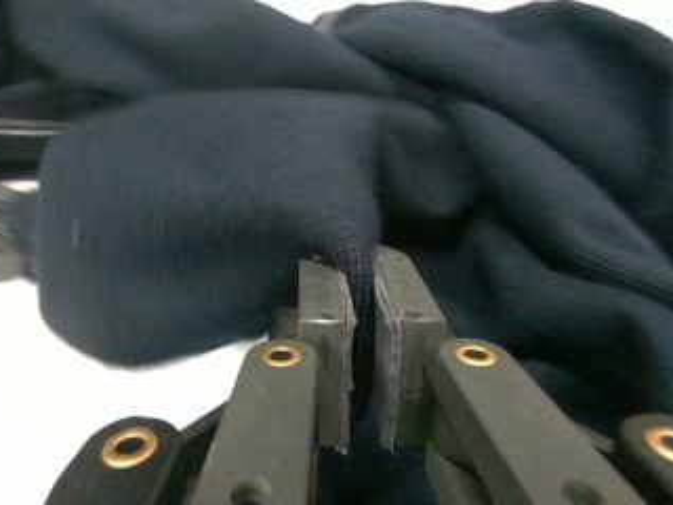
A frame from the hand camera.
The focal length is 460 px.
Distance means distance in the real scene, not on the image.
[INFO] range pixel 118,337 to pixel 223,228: 0.041m
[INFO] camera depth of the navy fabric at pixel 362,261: 0.102m
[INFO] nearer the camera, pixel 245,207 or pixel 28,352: pixel 245,207
